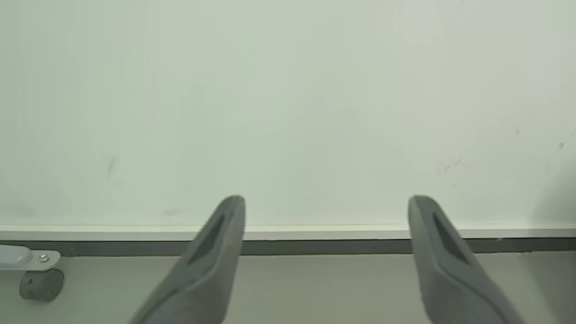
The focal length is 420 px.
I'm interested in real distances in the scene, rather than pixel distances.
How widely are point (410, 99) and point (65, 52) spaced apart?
51.1cm

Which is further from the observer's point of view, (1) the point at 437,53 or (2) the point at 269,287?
(2) the point at 269,287

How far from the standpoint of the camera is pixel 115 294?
2.379ft

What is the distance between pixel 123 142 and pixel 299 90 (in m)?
0.296

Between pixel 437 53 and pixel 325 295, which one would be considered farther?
pixel 325 295

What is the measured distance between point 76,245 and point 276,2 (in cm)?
56.6

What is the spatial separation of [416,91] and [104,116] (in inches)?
19.10

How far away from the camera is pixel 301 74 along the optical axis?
0.631m

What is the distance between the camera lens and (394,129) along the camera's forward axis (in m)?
0.676

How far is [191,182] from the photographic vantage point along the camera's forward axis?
0.728 metres

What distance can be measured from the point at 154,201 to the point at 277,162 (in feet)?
0.762

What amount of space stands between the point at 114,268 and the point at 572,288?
86.6cm

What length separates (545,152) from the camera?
2.282 ft

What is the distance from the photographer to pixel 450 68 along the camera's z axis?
24.55 inches

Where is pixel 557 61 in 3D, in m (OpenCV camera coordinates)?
(0.421, -0.158, 0.614)

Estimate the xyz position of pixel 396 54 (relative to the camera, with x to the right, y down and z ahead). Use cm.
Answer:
(16.3, -15.9, 61.4)

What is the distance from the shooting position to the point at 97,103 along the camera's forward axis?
655mm

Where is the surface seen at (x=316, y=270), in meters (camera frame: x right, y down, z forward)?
(0.057, 0.209, 0.772)

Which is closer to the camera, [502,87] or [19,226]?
[502,87]

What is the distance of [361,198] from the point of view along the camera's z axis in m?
0.745

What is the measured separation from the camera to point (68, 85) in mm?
640
